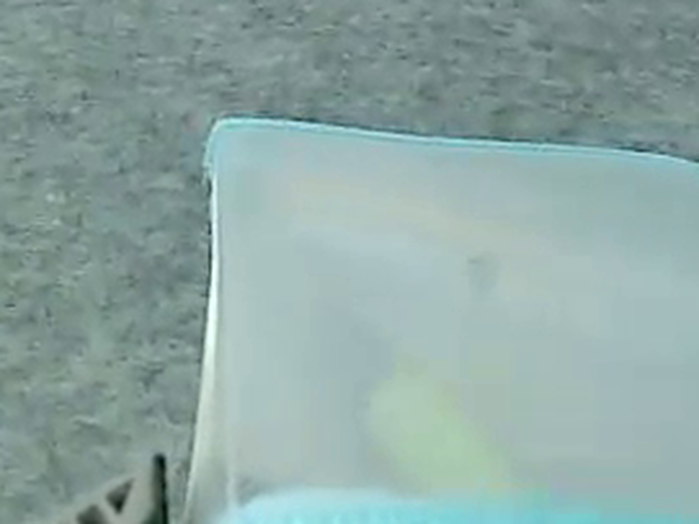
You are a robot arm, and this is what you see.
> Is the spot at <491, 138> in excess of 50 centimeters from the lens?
No
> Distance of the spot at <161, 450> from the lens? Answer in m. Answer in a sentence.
Along the camera's viewing axis, the spot at <161, 450> is 0.223 meters out.
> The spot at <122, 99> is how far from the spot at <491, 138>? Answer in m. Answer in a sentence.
Taking depth into account, the spot at <491, 138> and the spot at <122, 99> are 0.091 meters apart.
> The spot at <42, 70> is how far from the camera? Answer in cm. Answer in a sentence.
In camera coordinates, the spot at <42, 70> has a depth of 29.4 centimeters.
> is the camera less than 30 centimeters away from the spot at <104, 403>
Yes
